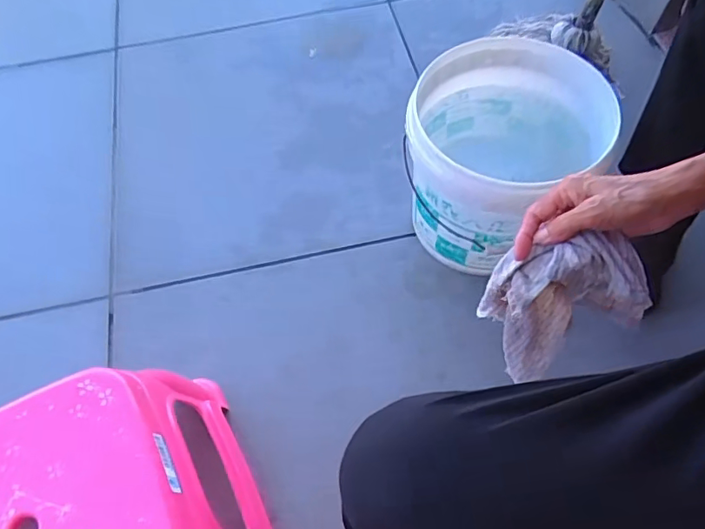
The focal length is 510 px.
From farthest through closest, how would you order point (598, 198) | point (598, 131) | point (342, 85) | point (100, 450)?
point (342, 85), point (598, 131), point (100, 450), point (598, 198)

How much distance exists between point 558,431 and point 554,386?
0.034 meters

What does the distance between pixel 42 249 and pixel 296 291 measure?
16.83 inches

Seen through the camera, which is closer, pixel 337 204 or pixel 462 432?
pixel 462 432

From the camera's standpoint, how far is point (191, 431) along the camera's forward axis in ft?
2.243

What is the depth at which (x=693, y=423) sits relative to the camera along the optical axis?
11.70 inches

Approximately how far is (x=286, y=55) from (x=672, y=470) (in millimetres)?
924

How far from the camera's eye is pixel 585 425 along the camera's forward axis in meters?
0.285

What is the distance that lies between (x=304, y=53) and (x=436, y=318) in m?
0.575

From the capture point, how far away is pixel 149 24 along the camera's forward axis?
141.2 centimetres

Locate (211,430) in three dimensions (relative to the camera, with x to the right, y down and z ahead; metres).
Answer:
(-0.170, 0.200, 0.622)

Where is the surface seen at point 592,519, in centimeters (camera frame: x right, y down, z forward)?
(12.3, 13.1, 26.3)

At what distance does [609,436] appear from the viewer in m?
0.285

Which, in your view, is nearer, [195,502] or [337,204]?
[195,502]

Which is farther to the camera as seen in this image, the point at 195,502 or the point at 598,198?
the point at 195,502

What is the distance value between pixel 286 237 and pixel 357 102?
316 mm

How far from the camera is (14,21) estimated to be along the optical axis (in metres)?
1.374

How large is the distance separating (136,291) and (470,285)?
1.697 feet

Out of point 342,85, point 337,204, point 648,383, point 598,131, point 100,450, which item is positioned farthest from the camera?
point 342,85

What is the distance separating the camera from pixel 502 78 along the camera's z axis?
0.731 meters

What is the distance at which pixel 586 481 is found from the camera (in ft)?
0.885

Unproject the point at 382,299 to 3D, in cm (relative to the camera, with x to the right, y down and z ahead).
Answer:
(4.7, 5.5, 79.8)

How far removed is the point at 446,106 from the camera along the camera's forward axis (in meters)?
0.752
